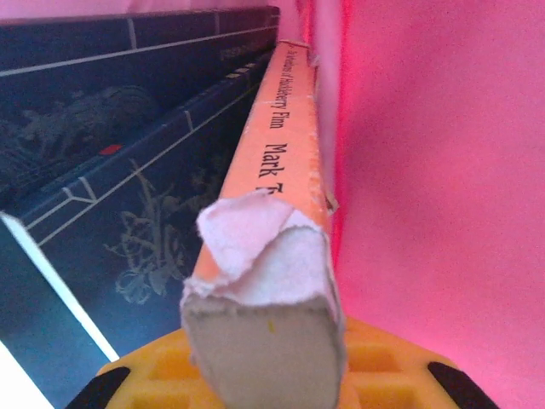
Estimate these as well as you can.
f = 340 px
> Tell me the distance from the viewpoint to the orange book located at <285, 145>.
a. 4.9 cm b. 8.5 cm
b.
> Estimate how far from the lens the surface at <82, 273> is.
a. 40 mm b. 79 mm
b.
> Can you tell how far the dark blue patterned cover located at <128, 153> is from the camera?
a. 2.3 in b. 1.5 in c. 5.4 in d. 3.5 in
d.
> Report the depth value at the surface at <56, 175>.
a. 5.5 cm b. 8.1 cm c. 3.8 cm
b.
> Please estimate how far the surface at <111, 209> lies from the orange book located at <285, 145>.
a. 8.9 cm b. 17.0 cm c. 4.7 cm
c.
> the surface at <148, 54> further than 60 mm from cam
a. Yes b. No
a.
